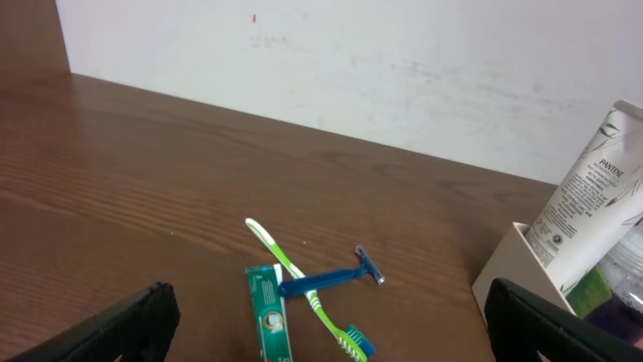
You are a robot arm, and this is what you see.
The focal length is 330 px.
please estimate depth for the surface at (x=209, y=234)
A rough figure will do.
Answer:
About 339 mm.
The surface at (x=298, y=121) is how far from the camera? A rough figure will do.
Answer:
About 619 mm.
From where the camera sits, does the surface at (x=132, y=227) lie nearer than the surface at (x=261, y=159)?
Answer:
Yes.
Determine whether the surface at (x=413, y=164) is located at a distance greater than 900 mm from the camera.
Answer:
No.
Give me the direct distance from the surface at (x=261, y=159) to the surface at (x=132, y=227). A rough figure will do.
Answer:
About 208 mm.
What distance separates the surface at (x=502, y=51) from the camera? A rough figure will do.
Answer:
About 510 mm.
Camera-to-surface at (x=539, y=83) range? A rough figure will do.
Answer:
About 527 mm.
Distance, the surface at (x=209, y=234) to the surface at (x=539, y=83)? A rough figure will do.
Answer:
About 550 mm.
